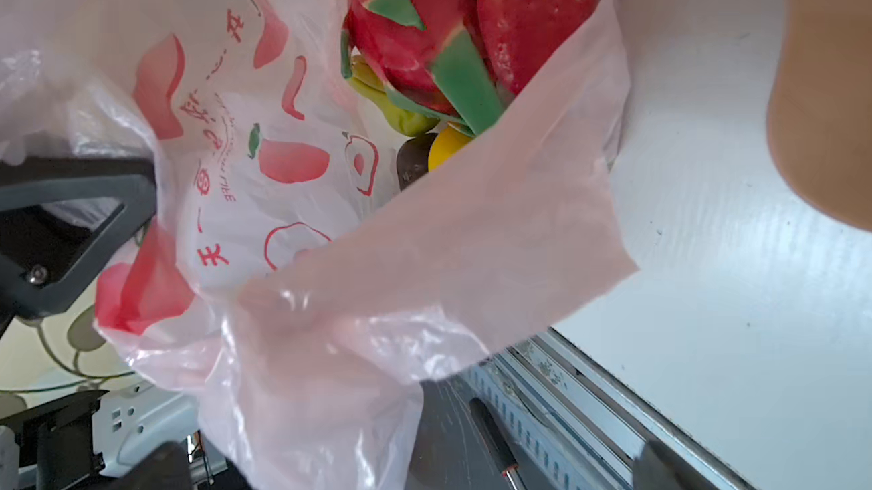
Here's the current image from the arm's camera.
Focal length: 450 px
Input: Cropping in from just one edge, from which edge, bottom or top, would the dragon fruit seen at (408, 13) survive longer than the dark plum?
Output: bottom
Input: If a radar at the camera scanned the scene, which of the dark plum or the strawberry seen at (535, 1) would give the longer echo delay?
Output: the dark plum
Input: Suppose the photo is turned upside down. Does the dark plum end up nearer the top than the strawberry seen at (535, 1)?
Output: yes
